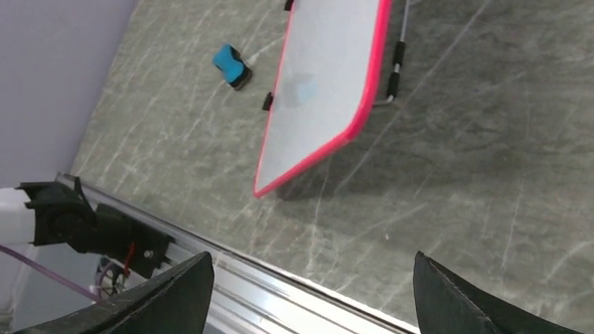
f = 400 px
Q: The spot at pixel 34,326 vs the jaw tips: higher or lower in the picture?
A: lower
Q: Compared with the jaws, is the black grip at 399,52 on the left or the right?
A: right
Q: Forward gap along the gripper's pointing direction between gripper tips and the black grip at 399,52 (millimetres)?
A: 345
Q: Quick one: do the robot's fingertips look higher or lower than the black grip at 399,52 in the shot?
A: lower
